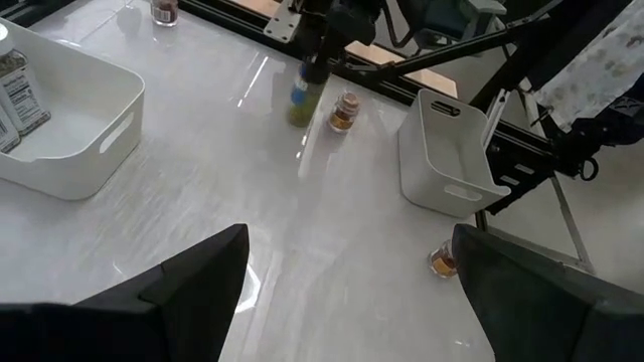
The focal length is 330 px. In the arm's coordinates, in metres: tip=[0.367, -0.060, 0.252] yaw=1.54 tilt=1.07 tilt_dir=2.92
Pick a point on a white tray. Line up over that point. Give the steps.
White tray: at (56, 172)
Spot straight below the gripper: below the image
Gap right in the image ≈ -0.197 m
Gap up in the image ≈ 0.135 m
Image right, in the arm's axes = (cos(yaw), sin(yaw)) = (cos(1.54), sin(1.54)) = (0.031, 1.000)
Image up, in the arm's axes = (-sin(yaw), cos(yaw)) = (-1.000, 0.031)
Move = gap right × image right + gap up × image up = -0.197 × (0.031, 1.000) + 0.135 × (-1.000, 0.031) = (-0.141, -0.193) m
New position = tip + move = (0.367, -0.060) + (-0.141, -0.193) = (0.226, -0.253) m
Length of the move = √((-0.141)² + (-0.193)²) = 0.239 m
Lined up to begin with (within 0.02 m)? 0.239 ≥ 0.02, so no
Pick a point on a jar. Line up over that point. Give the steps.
Jar: at (347, 105)
Spot straight below the gripper: below the image
Gap right in the image ≈ 0.092 m
Gap up in the image ≈ 0.353 m
Image right, in the arm's axes = (cos(yaw), sin(yaw)) = (cos(1.54), sin(1.54)) = (0.031, 1.000)
Image up, in the arm's axes = (-sin(yaw), cos(yaw)) = (-1.000, 0.031)
Move = gap right × image right + gap up × image up = 0.092 × (0.031, 1.000) + 0.353 × (-1.000, 0.031) = (-0.350, 0.103) m
New position = tip + move = (0.367, -0.060) + (-0.350, 0.103) = (0.017, 0.043) m
Length of the move = √((-0.350)² + 0.103²) = 0.365 m
Lined up to begin with (within 0.02 m)? 0.365 ≥ 0.02, so no
